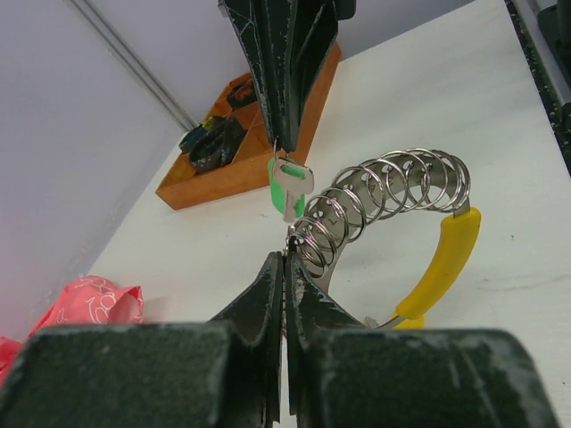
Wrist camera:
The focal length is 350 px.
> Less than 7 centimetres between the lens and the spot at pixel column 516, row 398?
yep
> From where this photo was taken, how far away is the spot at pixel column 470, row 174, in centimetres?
31.0 centimetres
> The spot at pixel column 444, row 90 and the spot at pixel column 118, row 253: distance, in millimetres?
569 millimetres
